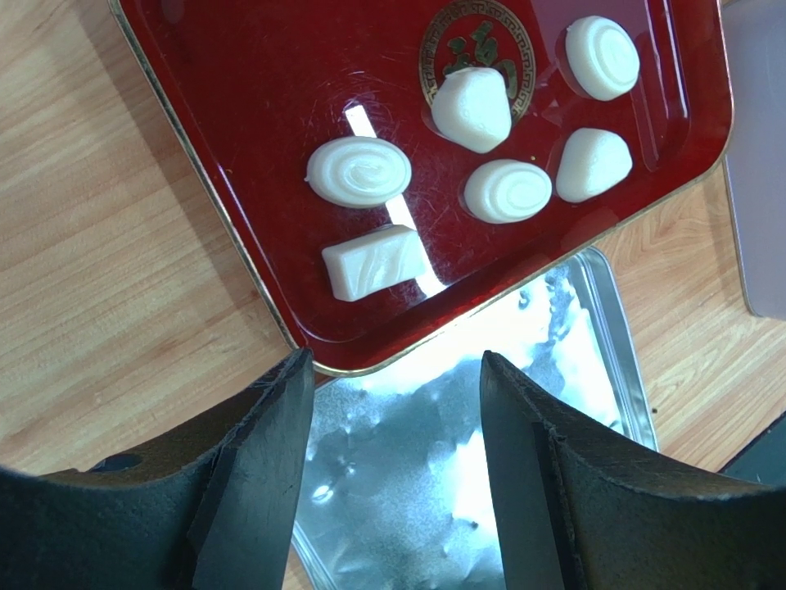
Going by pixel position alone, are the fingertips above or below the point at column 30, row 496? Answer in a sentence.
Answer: In the picture, the fingertips are above the point at column 30, row 496.
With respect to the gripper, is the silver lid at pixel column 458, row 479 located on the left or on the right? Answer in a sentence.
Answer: Relative to the gripper, the silver lid at pixel column 458, row 479 is on the right.
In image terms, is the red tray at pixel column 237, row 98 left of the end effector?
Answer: yep
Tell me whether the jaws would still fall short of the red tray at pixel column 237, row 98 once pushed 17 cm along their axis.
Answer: nope
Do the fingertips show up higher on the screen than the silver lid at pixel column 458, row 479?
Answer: Yep.
